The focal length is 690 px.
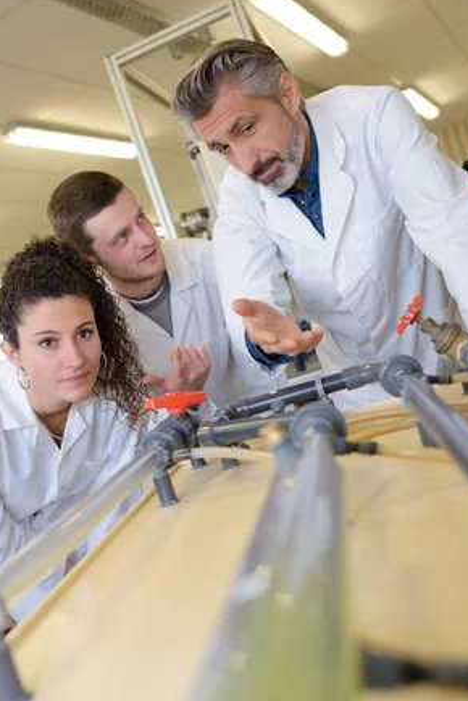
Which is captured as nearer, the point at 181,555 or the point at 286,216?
the point at 181,555

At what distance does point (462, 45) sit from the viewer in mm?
5998

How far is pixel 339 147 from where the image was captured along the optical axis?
1.57m

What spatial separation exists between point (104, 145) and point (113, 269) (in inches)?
143

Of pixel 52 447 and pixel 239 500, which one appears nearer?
pixel 239 500

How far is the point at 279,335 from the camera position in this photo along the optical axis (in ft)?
4.17

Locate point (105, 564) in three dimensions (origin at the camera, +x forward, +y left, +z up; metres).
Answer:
(0.75, 0.14, -0.24)

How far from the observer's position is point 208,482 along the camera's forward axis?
97 cm

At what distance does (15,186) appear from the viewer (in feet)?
17.1

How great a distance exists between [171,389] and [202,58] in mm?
710

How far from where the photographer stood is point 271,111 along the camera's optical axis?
1500mm

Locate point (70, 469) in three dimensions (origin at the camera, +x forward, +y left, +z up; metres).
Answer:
(1.41, 0.34, -0.25)

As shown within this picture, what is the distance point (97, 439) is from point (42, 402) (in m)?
0.14

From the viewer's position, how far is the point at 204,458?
1085 millimetres

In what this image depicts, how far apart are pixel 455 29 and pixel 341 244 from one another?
478 cm

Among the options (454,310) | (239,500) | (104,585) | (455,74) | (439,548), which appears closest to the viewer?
(439,548)

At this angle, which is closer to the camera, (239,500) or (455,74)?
(239,500)

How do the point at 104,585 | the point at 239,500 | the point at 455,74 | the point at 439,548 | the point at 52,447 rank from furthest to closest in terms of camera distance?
the point at 455,74, the point at 52,447, the point at 239,500, the point at 104,585, the point at 439,548

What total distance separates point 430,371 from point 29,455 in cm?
91

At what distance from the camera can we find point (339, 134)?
1576mm

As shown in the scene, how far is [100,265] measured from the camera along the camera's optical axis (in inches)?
66.3

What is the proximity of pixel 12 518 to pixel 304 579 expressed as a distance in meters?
1.25

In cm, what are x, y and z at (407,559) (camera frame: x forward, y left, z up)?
(52, -13, -16)
